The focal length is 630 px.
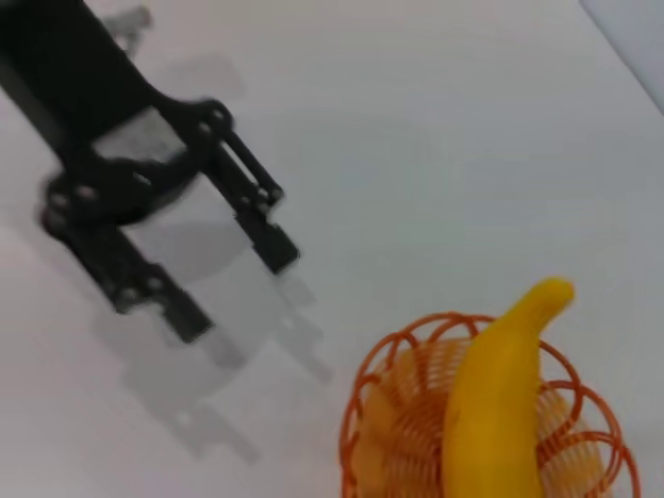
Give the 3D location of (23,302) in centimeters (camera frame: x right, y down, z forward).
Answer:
(-15.3, 2.5, 30.7)

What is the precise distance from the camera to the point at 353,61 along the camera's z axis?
1.508 ft

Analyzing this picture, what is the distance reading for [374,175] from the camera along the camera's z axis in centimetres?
39.5

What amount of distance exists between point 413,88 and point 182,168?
0.26 metres

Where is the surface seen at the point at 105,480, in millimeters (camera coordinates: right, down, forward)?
(-98, 97, 266)

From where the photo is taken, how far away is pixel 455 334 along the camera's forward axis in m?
0.33

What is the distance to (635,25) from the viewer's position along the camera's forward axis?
517mm

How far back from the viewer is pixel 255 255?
34.5cm

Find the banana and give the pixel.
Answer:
[498, 415]

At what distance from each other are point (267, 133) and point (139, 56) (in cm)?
10.7

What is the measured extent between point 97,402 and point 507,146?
0.30m

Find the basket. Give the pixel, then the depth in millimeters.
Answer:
(359, 415), 288 millimeters

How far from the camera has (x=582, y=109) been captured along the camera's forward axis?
1.543 ft

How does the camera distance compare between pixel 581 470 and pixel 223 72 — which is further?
pixel 223 72

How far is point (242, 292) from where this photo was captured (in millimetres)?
330

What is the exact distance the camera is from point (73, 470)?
0.874 ft

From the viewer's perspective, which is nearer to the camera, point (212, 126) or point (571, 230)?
point (212, 126)

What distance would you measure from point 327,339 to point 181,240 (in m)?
0.10

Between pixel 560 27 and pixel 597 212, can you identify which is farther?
pixel 560 27
